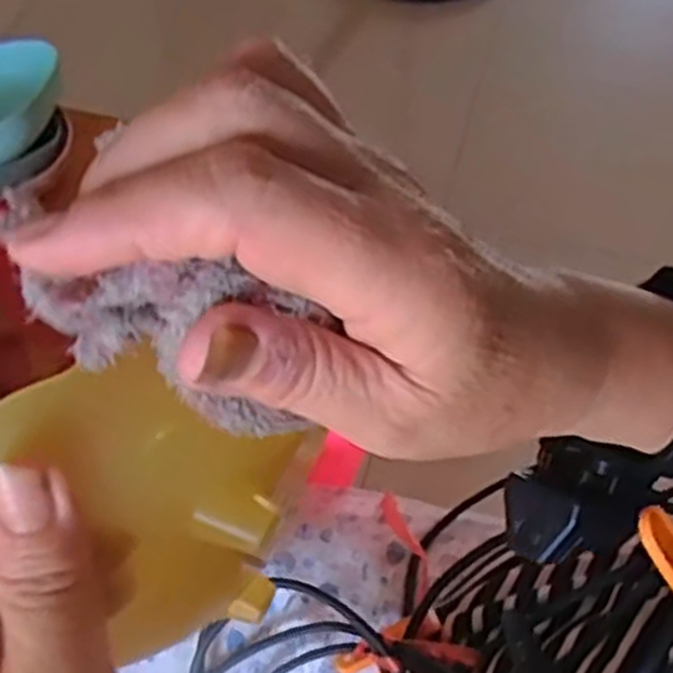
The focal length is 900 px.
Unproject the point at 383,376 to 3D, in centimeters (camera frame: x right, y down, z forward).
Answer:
(1.1, 1.0, 21.4)

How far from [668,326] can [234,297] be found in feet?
0.511

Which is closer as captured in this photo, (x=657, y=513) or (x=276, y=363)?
(x=276, y=363)

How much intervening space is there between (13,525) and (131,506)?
3.6cm

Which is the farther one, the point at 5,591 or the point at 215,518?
the point at 215,518

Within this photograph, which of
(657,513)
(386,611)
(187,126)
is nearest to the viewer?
(187,126)

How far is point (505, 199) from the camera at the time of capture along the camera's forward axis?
6.661 feet

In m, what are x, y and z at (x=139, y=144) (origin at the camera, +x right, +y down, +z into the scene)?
(-0.041, -0.039, 0.196)

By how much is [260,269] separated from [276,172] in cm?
2.0

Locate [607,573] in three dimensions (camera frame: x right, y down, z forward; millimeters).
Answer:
(125, 110, 401)

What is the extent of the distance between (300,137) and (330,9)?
62.46 inches

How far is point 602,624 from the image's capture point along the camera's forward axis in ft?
1.226

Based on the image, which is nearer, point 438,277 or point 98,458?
point 438,277

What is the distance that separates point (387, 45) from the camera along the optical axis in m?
1.781

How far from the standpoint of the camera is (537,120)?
197.5 cm

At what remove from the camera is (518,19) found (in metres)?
1.840

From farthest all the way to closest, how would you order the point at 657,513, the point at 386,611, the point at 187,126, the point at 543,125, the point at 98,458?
the point at 543,125 → the point at 386,611 → the point at 657,513 → the point at 98,458 → the point at 187,126

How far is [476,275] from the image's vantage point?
0.215 m

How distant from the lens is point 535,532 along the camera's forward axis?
32.3 centimetres

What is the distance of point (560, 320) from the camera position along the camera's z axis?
24.9cm

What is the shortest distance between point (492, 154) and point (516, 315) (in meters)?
1.803

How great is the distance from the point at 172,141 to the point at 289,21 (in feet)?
5.192

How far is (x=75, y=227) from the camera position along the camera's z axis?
186mm
